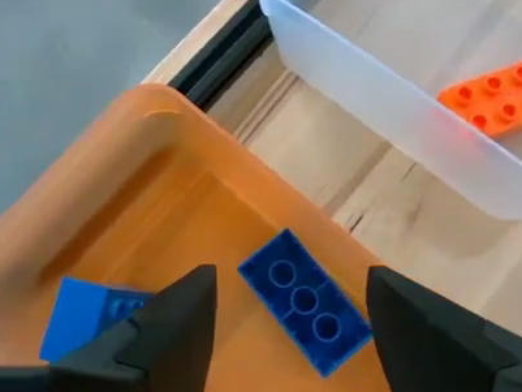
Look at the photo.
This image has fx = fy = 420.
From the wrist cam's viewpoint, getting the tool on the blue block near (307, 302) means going down.
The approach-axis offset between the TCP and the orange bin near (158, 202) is 12.6 centimeters.
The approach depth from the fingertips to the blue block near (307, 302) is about 7.9 centimeters.
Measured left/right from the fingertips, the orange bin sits 6.8 centimeters left.
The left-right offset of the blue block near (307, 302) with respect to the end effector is 1.2 centimeters right.
